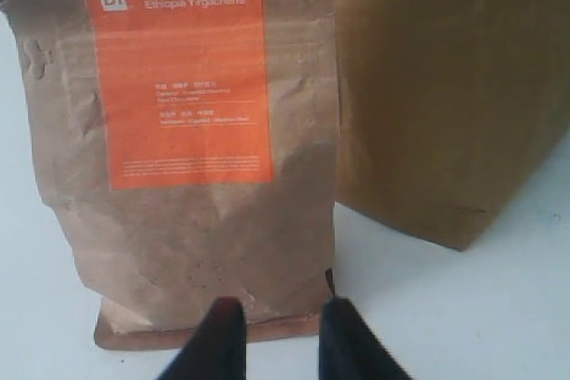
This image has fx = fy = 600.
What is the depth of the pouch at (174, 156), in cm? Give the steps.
Real span ≈ 12.1 cm
Edges: (35, 166), (336, 145)
Apparent span = sqrt((336 - 35)^2 + (166 - 145)^2) = 302 px
Depth = focal length * real span / apparent span = 600 * 12.1 / 302 = 24.0 cm
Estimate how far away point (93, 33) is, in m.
0.226
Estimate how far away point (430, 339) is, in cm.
29.5
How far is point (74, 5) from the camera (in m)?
0.221
